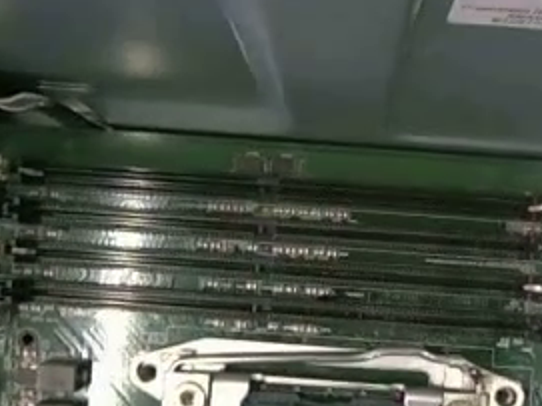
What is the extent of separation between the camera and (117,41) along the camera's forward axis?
5.72 inches

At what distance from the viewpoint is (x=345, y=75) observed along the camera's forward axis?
0.464 feet

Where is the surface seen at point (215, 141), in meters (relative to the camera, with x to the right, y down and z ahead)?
(-0.014, -0.016, 0.211)

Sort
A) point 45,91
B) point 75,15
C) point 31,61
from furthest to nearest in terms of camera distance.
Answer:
1. point 45,91
2. point 31,61
3. point 75,15

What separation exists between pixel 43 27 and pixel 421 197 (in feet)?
0.34

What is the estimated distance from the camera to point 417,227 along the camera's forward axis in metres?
0.20

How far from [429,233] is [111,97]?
0.09m

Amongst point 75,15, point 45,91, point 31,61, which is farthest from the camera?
point 45,91

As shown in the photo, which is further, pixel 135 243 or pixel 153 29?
pixel 135 243

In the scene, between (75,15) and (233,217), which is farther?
(233,217)

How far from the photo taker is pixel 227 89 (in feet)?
0.55

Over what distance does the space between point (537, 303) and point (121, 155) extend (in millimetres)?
115

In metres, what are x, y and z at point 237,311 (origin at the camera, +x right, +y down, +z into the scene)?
(-0.008, 0.028, 0.206)

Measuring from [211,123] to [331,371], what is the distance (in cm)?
7.0

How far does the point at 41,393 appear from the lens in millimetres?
210

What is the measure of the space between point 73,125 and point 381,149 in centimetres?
8.1

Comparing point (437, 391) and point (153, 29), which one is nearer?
point (153, 29)

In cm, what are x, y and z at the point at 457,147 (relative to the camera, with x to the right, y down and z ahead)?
(4.7, -1.4, 19.9)

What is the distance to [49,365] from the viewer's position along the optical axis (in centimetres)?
20.6

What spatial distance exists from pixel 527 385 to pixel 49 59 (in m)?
0.14

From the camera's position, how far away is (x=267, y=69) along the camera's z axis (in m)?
0.15

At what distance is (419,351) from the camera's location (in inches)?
7.86

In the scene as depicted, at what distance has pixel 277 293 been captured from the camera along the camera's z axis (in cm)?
20.7
